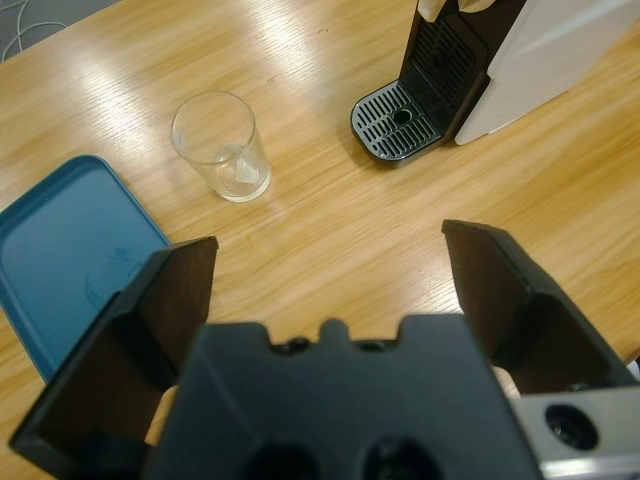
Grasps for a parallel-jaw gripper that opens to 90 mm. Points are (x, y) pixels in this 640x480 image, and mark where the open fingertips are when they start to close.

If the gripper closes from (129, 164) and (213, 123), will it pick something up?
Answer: No

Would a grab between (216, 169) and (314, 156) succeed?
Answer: No

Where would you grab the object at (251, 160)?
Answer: [[176, 163], [262, 117]]

